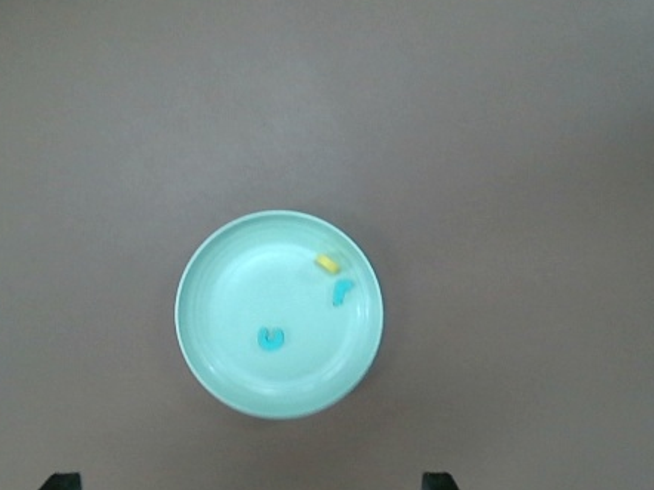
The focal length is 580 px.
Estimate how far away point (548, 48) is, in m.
0.56
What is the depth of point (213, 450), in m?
0.58
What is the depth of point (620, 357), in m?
0.58
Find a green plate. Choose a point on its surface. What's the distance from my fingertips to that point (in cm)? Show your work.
Where the fingertips would meet: at (254, 485), depth ~ 16.4 cm
Green plate: at (274, 339), depth ~ 56.6 cm
Forward = object depth - fingertip depth = 56.6 - 16.4 = 40.2 cm
Right of the fingertips ~ -0.5 cm
Down from the fingertips ~ 0.8 cm
Straight-line distance = sqrt(forward**2 + right**2 + down**2) = sqrt(40.2**2 + (-0.5)**2 + 0.8**2) = 40.2 cm
